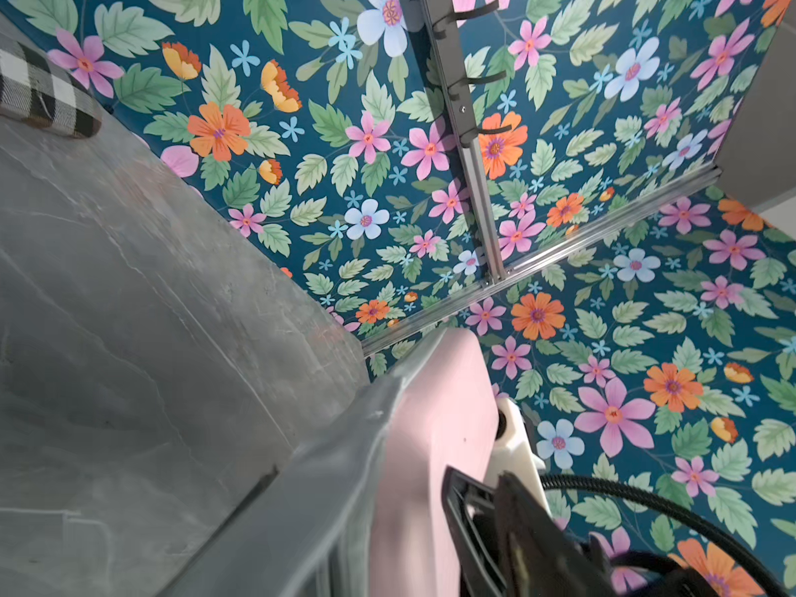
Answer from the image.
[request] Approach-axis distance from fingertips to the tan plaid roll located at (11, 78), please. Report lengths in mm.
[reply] The tan plaid roll located at (11, 78) is 230mm ahead.
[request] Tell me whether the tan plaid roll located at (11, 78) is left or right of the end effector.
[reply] Left.
